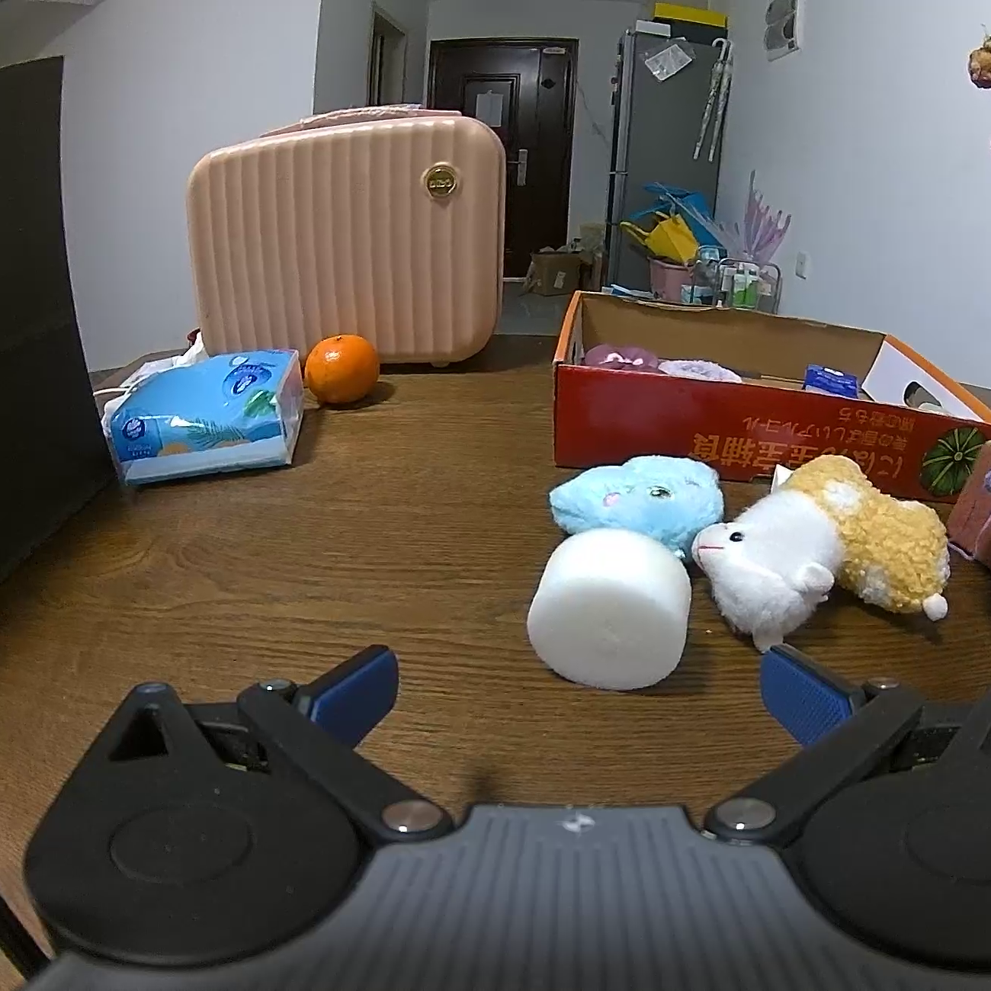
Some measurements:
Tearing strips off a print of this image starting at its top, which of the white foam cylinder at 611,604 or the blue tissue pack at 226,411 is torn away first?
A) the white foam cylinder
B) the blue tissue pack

B

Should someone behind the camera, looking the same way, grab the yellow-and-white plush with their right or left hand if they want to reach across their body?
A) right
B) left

B

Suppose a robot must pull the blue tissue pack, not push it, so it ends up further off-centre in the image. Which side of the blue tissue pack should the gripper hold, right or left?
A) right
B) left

B

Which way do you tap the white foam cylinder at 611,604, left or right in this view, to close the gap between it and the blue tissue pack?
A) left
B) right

A

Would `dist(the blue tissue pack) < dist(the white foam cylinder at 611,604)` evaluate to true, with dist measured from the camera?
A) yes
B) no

B

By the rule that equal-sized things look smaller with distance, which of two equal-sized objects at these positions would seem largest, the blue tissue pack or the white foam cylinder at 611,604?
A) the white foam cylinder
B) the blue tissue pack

A

